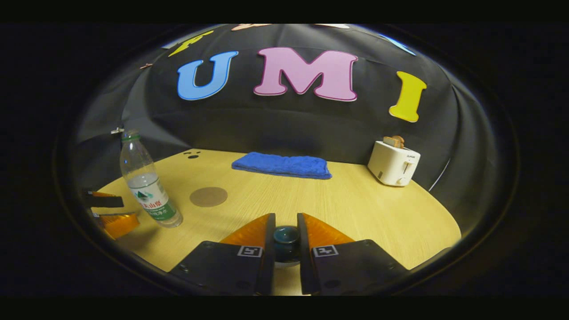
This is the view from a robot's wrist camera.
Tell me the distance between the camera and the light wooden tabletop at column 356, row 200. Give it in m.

0.367 metres

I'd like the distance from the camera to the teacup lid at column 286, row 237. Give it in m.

0.105 metres

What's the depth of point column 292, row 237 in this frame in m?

0.105 metres

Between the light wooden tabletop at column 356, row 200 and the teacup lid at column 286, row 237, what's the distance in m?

0.338 metres

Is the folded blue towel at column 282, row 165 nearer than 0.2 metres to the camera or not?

nope

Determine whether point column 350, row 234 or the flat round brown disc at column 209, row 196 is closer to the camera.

point column 350, row 234

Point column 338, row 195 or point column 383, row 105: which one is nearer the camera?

point column 338, row 195

